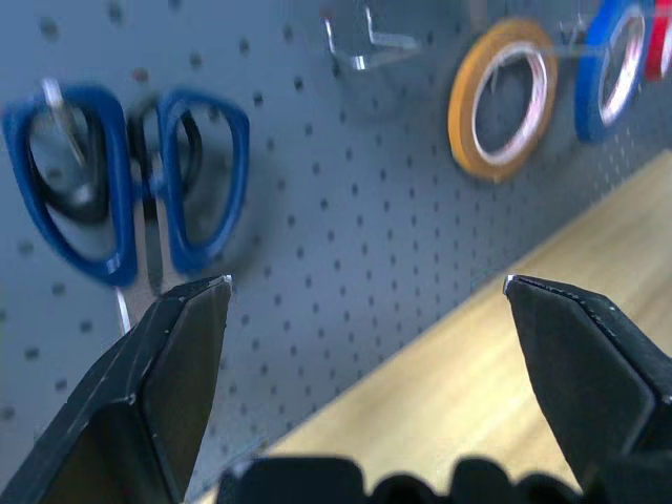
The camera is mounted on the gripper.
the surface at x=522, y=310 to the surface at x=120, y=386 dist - 87mm.
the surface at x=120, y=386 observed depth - 62mm.
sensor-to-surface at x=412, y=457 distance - 293mm.
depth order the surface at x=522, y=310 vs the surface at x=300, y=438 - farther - The surface at x=300, y=438.
